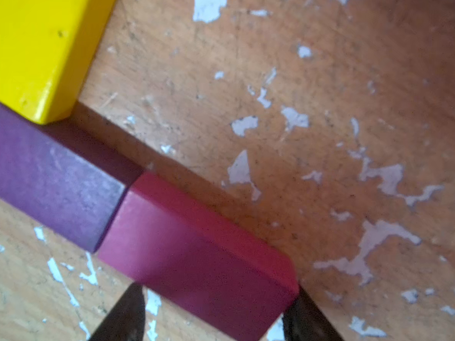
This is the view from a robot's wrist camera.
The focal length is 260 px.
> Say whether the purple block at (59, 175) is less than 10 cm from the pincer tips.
yes
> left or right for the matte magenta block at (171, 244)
left
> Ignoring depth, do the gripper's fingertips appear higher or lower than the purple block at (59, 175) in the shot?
lower
